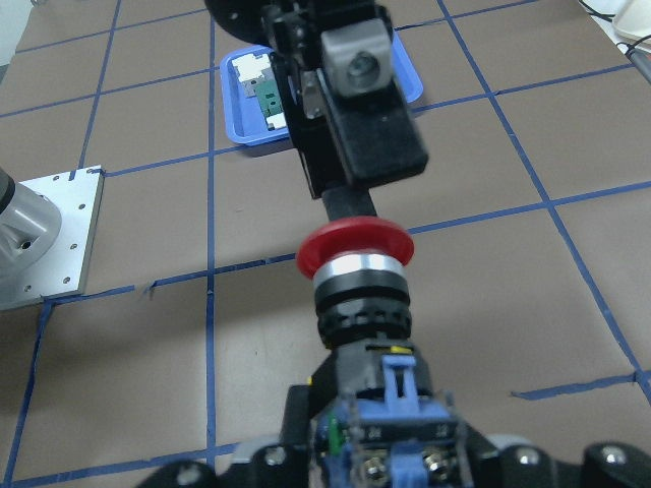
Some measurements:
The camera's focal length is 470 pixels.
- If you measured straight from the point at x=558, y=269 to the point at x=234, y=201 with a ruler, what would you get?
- Around 46.3 centimeters.
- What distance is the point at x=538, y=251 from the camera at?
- Around 60.5 centimeters.
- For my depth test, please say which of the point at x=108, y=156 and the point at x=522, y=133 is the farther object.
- The point at x=108, y=156.
